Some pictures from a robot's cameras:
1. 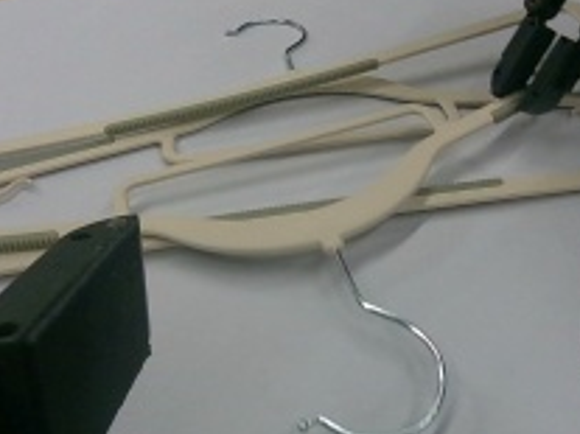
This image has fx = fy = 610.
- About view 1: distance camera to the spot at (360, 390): 20.7 centimetres
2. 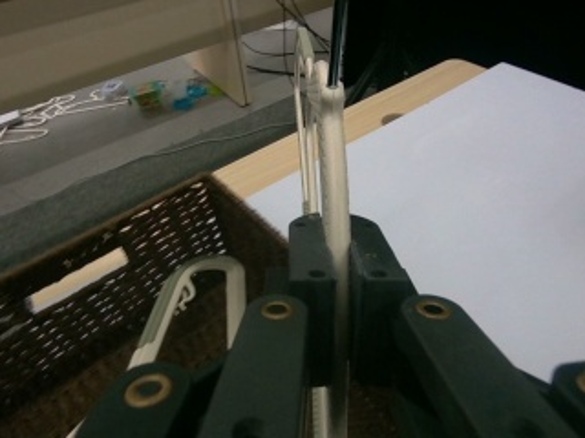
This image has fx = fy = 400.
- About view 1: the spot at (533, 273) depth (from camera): 24.4 centimetres
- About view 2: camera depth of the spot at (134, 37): 143.4 centimetres
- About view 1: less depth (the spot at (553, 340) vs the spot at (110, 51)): The spot at (553, 340)
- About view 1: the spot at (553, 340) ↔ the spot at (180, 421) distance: 13.6 centimetres
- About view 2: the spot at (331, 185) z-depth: 9.2 centimetres
